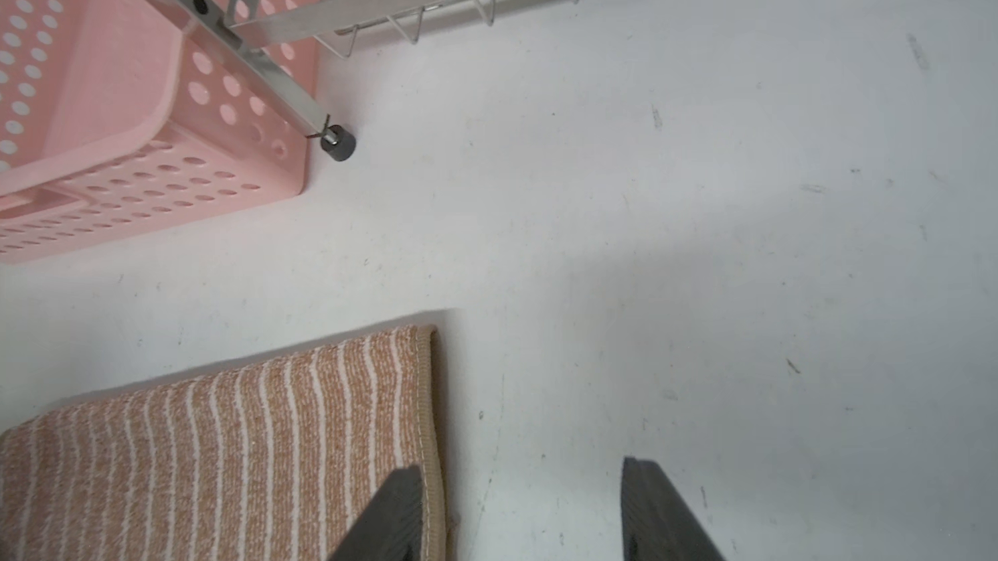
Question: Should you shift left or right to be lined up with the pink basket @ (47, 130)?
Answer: Left

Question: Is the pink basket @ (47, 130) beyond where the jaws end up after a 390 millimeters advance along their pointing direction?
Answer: No

